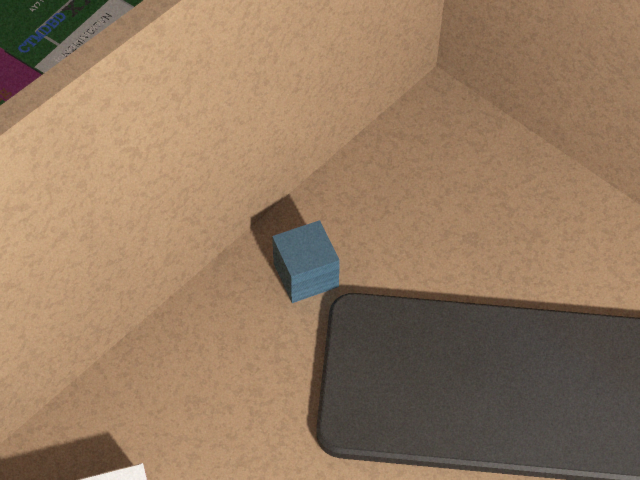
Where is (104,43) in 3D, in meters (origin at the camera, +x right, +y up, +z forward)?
(-0.072, 0.066, 0.445)

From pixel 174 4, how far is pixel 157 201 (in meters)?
0.098

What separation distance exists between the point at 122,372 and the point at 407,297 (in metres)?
0.127

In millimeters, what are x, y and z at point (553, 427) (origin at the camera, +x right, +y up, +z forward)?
(95, -77, 543)

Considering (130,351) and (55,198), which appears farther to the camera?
(130,351)

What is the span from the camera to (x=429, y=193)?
2.023 ft

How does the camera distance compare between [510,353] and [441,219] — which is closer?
[510,353]

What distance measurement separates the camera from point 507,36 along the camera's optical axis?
604 millimetres

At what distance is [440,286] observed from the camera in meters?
0.589

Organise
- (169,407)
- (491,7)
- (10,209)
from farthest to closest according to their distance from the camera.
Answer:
(491,7) → (169,407) → (10,209)

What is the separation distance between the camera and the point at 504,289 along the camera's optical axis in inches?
23.16

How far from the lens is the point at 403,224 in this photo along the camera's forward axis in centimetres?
60.7

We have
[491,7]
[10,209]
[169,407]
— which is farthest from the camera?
[491,7]

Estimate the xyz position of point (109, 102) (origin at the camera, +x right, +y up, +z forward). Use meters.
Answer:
(-0.073, 0.048, 0.460)

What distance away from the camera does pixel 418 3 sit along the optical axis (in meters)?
0.601

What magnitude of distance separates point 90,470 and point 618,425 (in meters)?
0.216

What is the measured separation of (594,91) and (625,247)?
0.238ft

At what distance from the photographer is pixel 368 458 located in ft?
1.770

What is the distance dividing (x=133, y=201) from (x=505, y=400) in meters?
0.173

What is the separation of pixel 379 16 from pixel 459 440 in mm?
186

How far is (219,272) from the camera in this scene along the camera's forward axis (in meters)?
0.592

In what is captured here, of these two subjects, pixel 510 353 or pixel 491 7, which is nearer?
pixel 510 353

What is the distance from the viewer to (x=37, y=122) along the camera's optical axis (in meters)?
0.435
